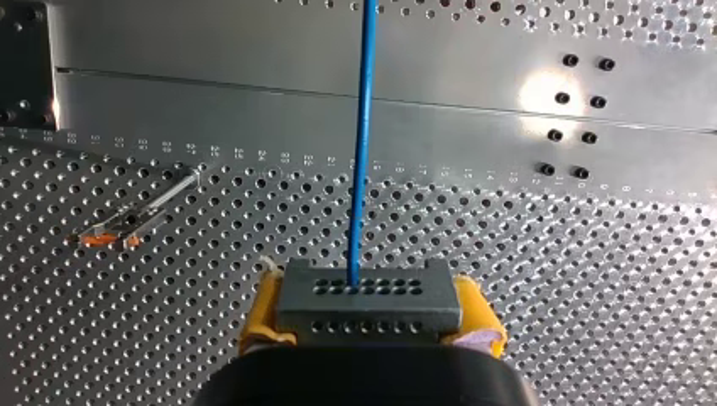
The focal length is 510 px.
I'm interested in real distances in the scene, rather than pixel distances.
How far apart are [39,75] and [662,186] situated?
1.744ft

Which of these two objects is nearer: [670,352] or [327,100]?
[327,100]

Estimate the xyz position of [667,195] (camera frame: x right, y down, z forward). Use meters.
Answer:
(0.270, -0.019, 0.451)

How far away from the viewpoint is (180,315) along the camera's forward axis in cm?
48.3

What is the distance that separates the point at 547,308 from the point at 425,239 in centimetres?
13.7

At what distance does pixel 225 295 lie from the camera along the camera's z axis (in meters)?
0.479

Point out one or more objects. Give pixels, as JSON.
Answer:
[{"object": "connector", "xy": [369, 296]}]

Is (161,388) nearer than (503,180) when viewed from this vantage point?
No

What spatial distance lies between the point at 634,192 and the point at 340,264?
0.269 m

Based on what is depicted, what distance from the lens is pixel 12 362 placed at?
0.495 metres

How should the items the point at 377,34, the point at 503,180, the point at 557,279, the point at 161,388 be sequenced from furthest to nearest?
1. the point at 161,388
2. the point at 557,279
3. the point at 503,180
4. the point at 377,34

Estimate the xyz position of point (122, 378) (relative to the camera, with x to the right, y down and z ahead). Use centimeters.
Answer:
(-23.4, 15.8, 50.2)

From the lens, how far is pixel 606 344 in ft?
1.628

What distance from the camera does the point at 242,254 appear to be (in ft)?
1.525

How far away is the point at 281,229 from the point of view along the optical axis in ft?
1.511

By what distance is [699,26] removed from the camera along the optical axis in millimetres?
408

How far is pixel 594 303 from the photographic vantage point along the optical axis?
19.03 inches

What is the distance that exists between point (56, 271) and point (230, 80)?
0.795 feet
